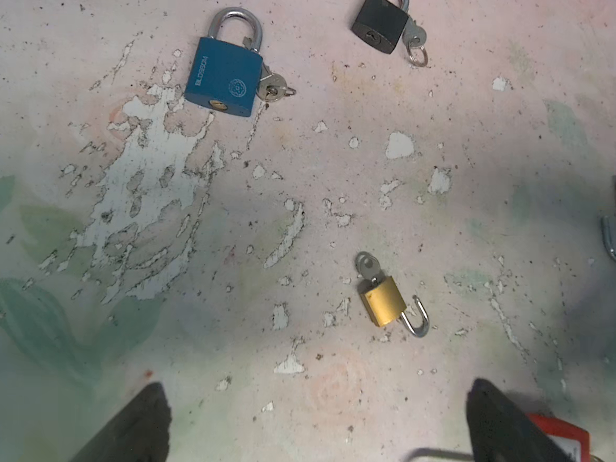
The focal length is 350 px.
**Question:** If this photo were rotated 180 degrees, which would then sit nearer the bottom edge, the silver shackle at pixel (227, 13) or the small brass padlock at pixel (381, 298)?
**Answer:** the silver shackle

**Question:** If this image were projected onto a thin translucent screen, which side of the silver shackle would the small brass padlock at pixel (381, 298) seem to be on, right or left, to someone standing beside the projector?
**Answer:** right

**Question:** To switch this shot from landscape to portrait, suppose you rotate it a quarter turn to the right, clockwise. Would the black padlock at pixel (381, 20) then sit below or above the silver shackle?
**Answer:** below

